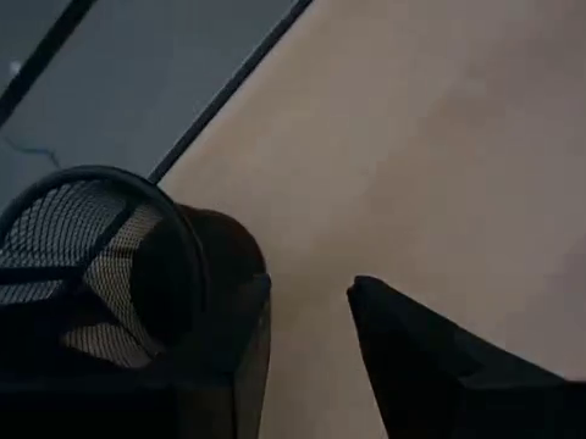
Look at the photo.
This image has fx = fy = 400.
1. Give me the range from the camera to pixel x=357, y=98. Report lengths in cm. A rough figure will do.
22
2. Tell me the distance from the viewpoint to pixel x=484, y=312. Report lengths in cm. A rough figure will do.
20
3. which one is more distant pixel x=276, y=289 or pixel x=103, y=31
pixel x=103, y=31
